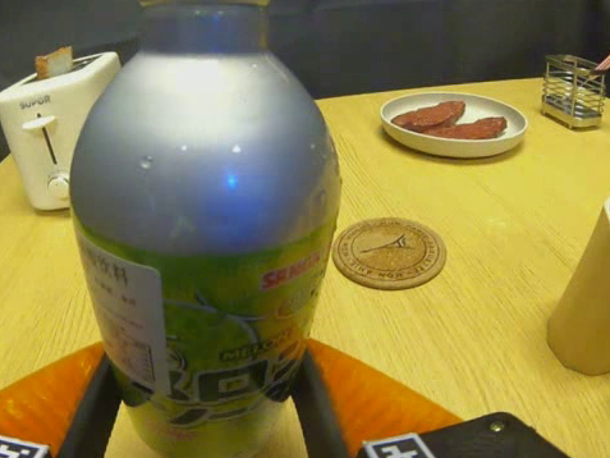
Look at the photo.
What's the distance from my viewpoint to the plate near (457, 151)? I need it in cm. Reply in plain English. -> The depth of the plate near (457, 151) is 43.1 centimeters.
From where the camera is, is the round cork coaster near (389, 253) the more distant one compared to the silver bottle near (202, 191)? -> Yes.
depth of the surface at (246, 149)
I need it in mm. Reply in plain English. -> Seen from the camera, the surface at (246, 149) lies at a depth of 73 millimeters.
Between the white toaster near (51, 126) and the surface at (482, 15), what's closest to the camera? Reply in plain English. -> Looking at the white toaster near (51, 126) and the surface at (482, 15), the camera sits closer to the white toaster near (51, 126).
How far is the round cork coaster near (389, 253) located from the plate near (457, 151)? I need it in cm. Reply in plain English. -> The round cork coaster near (389, 253) and the plate near (457, 151) sit about 20.1 centimeters from each other.
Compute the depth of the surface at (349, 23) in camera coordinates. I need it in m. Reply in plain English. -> Looking through the camera, the surface at (349, 23) is about 0.692 meters away.
